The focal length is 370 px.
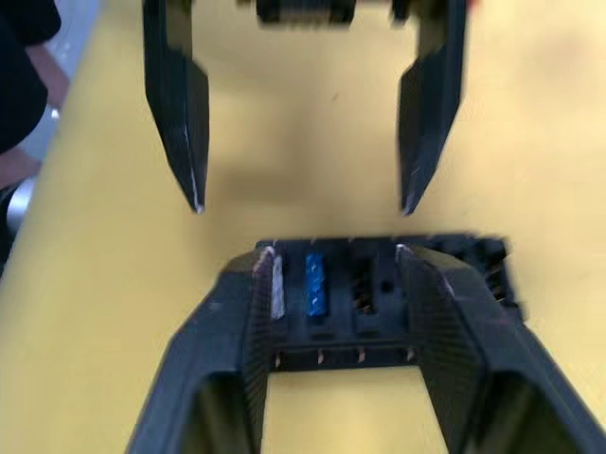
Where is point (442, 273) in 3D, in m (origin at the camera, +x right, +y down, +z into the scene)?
(0.028, 0.009, 0.074)

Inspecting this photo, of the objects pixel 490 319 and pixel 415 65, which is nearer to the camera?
pixel 490 319

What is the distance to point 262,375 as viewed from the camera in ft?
0.237

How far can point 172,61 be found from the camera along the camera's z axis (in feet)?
0.374

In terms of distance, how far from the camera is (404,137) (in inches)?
4.87

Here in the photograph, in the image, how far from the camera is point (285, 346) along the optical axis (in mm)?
123

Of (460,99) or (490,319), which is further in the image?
(460,99)

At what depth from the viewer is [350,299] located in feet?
0.425

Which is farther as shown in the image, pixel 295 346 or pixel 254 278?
pixel 295 346

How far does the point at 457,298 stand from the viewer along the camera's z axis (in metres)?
0.068

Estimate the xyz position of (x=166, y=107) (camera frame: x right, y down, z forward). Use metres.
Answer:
(-0.042, -0.037, 0.115)

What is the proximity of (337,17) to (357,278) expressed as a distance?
93 millimetres

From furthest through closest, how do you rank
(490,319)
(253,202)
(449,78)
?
(253,202) → (449,78) → (490,319)

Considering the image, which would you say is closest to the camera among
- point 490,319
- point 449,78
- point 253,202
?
point 490,319

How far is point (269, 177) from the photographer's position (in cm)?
16.6

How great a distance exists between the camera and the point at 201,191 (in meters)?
0.122

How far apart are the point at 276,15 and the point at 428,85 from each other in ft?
0.200

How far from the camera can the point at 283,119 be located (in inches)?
6.97

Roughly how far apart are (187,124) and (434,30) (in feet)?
0.269

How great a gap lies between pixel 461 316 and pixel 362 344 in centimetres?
6.4

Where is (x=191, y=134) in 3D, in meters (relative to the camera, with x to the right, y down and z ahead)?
(-0.035, -0.030, 0.119)

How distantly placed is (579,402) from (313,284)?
3.27 inches

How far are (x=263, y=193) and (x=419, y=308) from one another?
0.096 m
